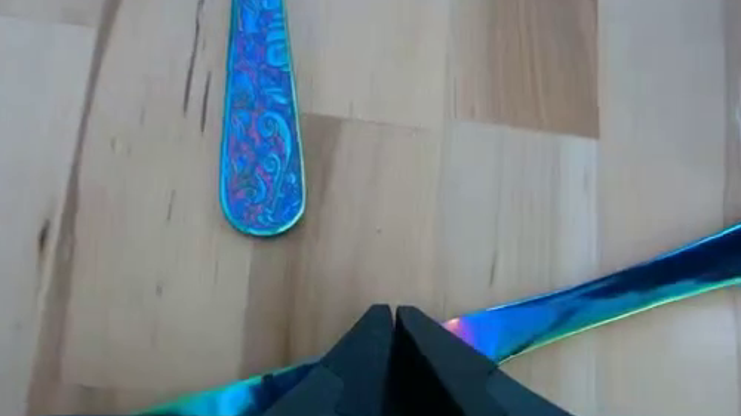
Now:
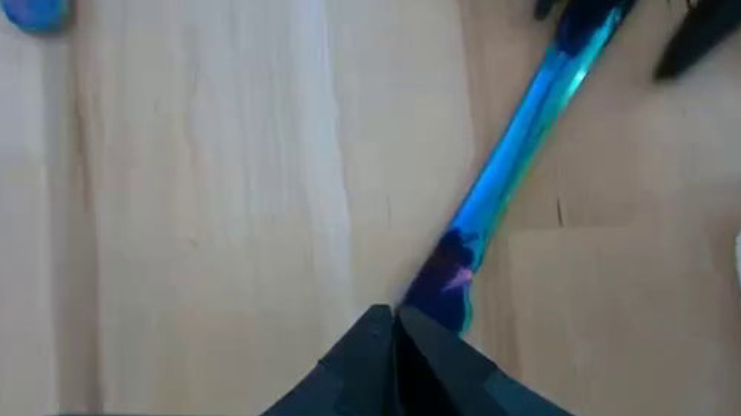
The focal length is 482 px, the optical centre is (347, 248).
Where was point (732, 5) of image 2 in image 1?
moved
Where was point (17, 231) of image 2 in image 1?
out of view
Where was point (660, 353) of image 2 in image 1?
out of view
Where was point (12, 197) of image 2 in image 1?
out of view
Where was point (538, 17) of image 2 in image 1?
moved
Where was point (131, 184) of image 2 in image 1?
out of view
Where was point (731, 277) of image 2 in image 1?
out of view
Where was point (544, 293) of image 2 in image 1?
out of view
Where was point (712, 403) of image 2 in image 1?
out of view
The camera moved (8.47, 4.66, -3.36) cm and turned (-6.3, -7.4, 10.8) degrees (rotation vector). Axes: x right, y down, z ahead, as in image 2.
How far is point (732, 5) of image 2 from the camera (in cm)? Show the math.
In image 1: it moved, so can't triangulate
Estimated depth ≈ 12.6 cm
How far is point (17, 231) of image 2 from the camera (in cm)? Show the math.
In image 1: out of view, so can't triangulate
Estimated depth ≈ 14.1 cm
